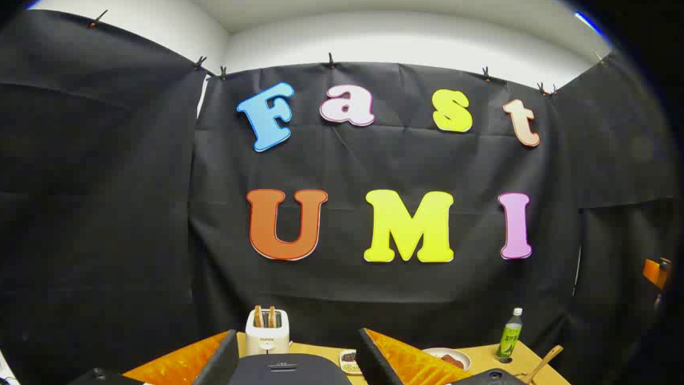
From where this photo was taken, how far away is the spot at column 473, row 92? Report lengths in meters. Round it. I'd say 1.02 metres.
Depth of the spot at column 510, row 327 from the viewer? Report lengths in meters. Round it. Depth: 0.56 metres.
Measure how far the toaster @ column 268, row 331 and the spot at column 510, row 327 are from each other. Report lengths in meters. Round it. 0.74 metres
